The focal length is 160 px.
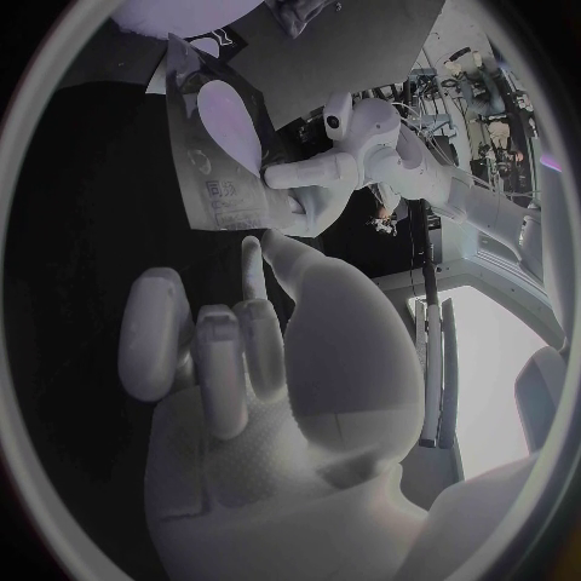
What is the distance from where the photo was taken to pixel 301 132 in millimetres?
2454

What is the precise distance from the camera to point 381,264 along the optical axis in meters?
2.65

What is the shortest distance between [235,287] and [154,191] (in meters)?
0.52

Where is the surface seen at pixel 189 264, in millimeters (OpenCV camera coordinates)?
(-383, -81, 574)

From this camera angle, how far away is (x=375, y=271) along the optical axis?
2738mm

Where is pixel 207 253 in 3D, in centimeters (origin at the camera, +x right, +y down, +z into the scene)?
(-34.9, -13.0, 66.6)

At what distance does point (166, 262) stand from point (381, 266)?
3092mm

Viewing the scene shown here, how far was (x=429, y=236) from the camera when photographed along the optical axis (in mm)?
491

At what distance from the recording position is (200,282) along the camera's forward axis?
0.62 m

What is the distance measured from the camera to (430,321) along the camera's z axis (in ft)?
1.32

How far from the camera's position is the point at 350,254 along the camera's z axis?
2855mm

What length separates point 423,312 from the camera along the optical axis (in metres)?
0.43

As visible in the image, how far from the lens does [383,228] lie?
181.9 centimetres

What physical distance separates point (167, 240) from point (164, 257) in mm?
54

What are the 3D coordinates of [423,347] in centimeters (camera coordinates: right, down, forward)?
(41.8, 14.2, 37.9)
